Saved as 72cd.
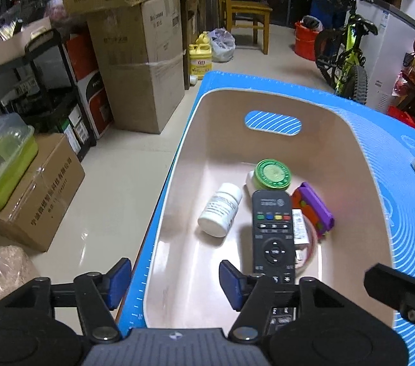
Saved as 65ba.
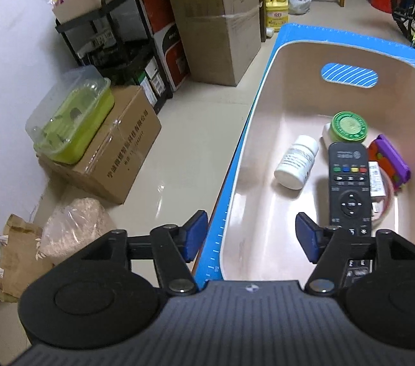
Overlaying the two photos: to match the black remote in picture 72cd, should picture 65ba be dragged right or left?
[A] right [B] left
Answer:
B
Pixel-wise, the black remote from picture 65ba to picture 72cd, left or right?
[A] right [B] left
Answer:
B
